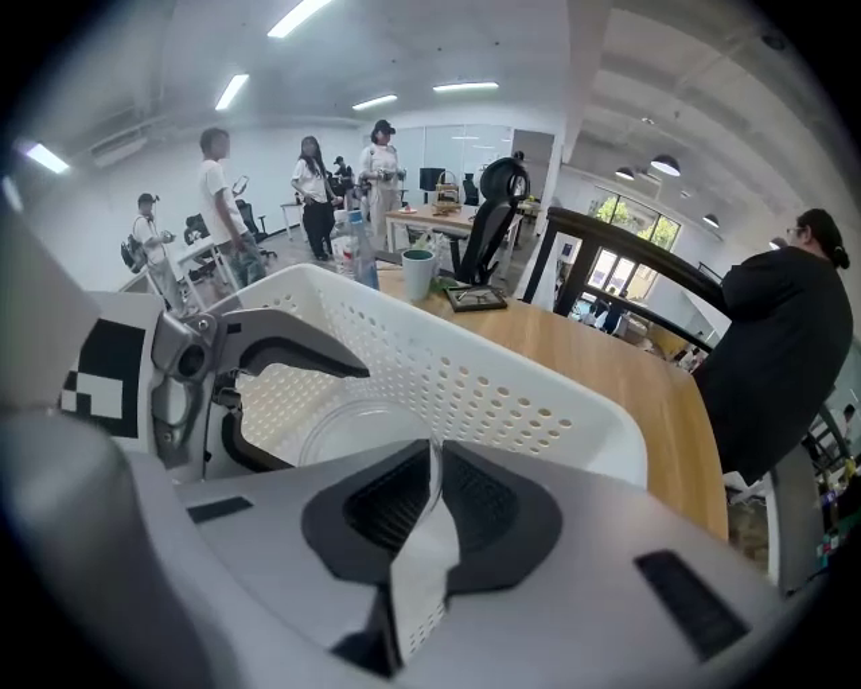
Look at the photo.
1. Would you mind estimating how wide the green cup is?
I'd put it at 3.3 inches.
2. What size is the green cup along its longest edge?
I'd guess 5.5 inches.
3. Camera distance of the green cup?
About 19.5 inches from the camera.
